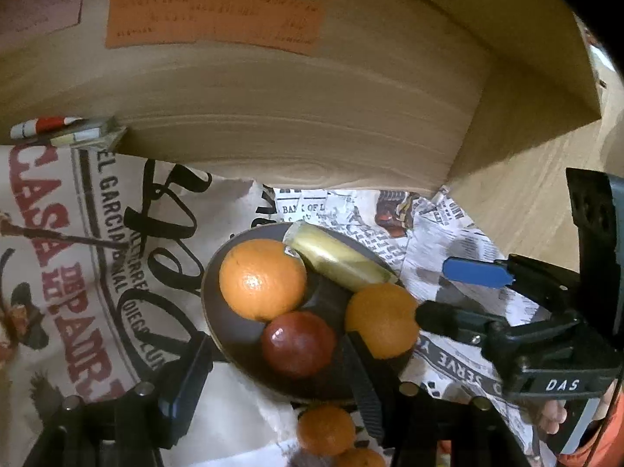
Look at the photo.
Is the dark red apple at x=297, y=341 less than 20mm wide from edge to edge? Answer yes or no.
no

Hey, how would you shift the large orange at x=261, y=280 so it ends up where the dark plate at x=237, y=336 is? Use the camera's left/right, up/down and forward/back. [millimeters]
left by 18mm, down by 41mm, forward by 9mm

